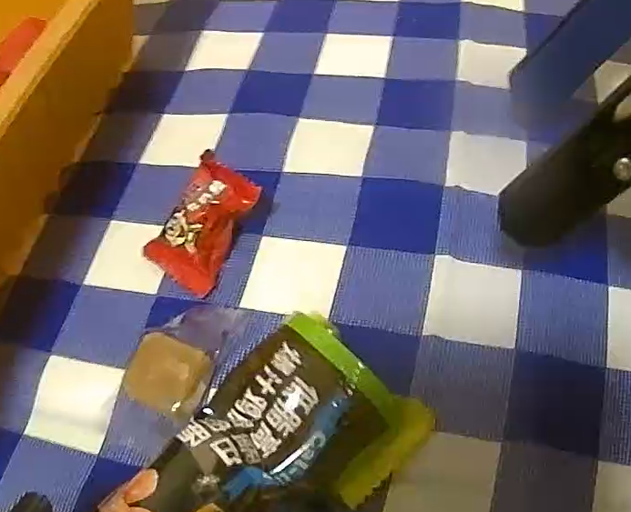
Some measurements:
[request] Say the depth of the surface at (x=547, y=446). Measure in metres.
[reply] 0.168 m or so.
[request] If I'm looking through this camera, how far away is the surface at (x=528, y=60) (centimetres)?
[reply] It's 20.6 cm away.
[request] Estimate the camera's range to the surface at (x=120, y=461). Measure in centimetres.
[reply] Its depth is about 18.0 cm.
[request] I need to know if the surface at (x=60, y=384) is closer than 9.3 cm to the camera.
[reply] no
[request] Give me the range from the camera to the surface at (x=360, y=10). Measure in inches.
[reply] The camera is 11.3 in from the surface at (x=360, y=10).
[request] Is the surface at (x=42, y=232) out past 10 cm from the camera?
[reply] yes
